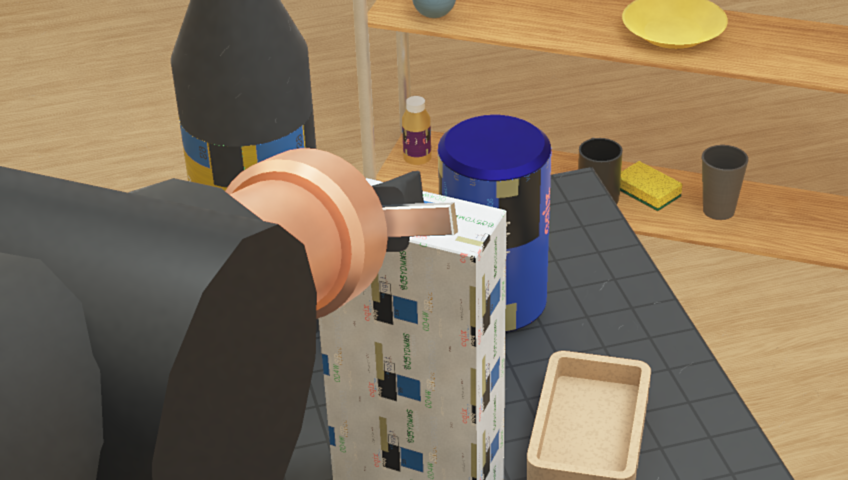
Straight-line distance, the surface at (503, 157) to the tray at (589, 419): 0.157 meters.
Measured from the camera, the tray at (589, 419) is 0.848 meters away.
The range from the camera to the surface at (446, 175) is 0.857 meters.
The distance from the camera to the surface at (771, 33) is 2.164 meters.
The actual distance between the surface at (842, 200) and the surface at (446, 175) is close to 1.616 meters.
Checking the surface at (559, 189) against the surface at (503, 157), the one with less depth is the surface at (503, 157).
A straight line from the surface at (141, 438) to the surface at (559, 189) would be 0.680 meters long.
